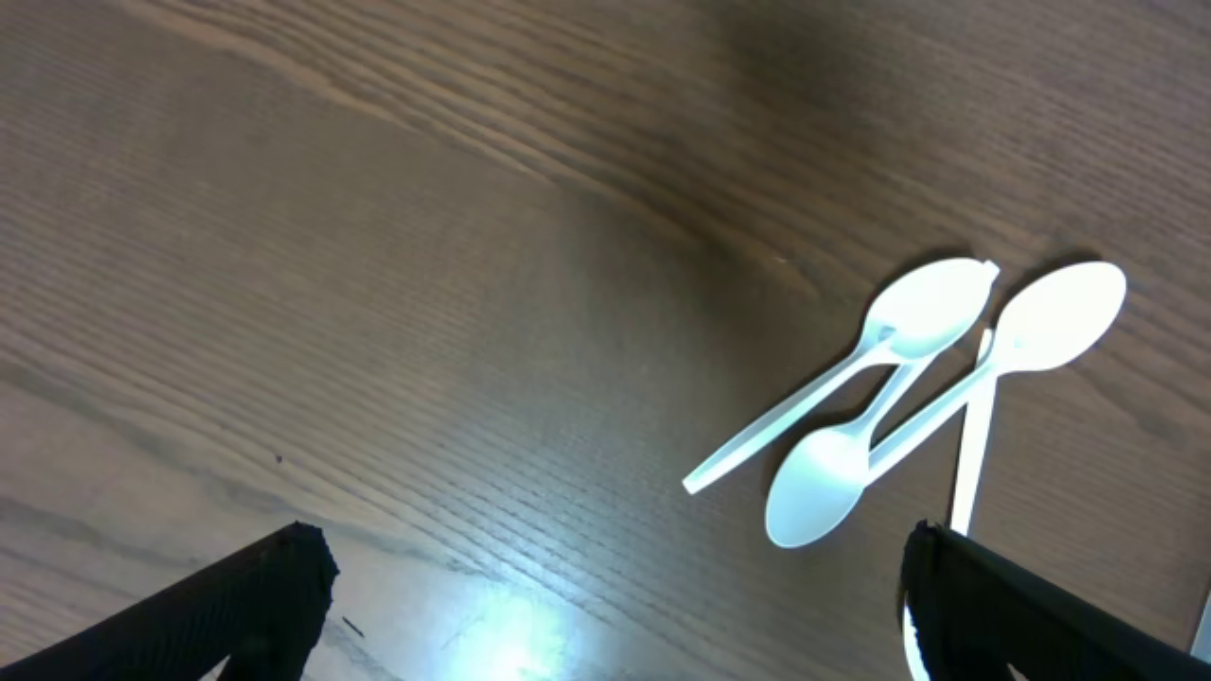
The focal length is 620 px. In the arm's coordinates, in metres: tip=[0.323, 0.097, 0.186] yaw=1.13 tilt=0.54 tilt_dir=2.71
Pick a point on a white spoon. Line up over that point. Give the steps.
White spoon: pixel (928, 309)
Spot straight below the gripper: (608, 447)
Error right in the image ≈ 0.150 m
Error up in the image ≈ 0.065 m
Image right, in the arm's axes = (cos(yaw), sin(yaw)) = (cos(1.13), sin(1.13)) = (0.427, 0.904)
Image up, in the arm's axes = (-sin(yaw), cos(yaw)) = (-0.904, 0.427)
Move = error right × image right + error up × image up = 0.150 × (0.427, 0.904) + 0.065 × (-0.904, 0.427) = (0.005, 0.163) m
Goal = tip + move = (0.323, 0.097) + (0.005, 0.163) = (0.328, 0.260) m
Distance to move = √(0.005² + 0.163²) = 0.163 m
Already lined up (within 0.02 m)? 0.163 ≥ 0.02, so no
